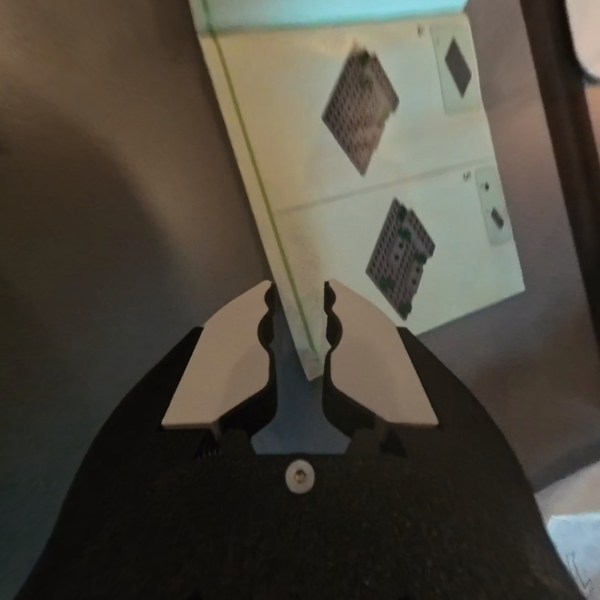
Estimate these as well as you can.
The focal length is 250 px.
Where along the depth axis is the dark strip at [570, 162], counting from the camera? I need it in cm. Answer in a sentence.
From the lens, the dark strip at [570, 162] is about 20.0cm away.
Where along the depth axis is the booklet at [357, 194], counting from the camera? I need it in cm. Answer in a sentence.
From the lens, the booklet at [357, 194] is about 15.7cm away.
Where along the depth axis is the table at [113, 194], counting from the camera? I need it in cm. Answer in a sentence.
From the lens, the table at [113, 194] is about 13.0cm away.
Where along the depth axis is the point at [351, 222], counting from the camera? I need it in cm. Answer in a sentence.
From the lens, the point at [351, 222] is about 15.6cm away.
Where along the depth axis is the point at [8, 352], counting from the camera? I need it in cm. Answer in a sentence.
From the lens, the point at [8, 352] is about 12.0cm away.
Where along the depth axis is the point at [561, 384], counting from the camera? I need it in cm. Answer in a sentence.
From the lens, the point at [561, 384] is about 20.0cm away.
